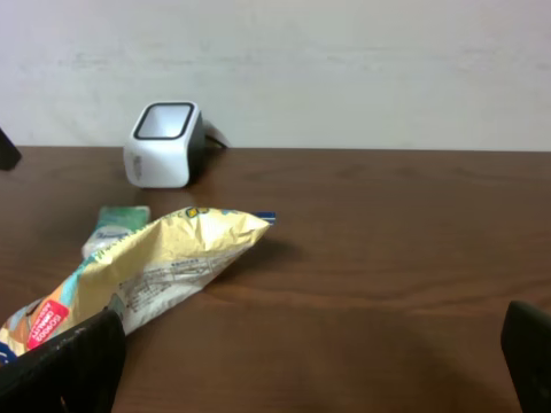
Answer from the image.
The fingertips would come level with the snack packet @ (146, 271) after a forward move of 0.164 meters.
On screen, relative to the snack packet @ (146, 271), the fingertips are lower.
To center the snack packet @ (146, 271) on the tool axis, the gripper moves 0.122 meters to the left and 0.092 meters down.
